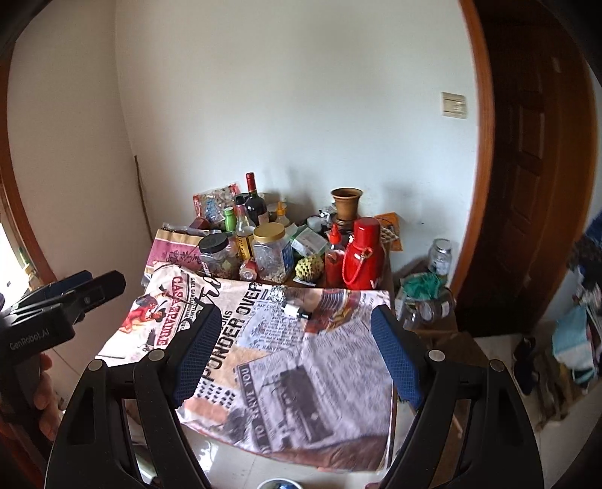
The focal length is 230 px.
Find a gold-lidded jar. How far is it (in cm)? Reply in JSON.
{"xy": [272, 252], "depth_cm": 63.4}
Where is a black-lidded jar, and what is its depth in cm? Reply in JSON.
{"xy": [216, 256], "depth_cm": 63.0}
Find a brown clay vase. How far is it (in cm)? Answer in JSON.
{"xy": [346, 205], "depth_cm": 58.3}
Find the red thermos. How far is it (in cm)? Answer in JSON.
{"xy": [364, 253], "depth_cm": 50.3}
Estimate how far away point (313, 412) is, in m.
0.34
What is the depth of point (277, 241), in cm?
61.7
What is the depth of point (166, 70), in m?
0.66
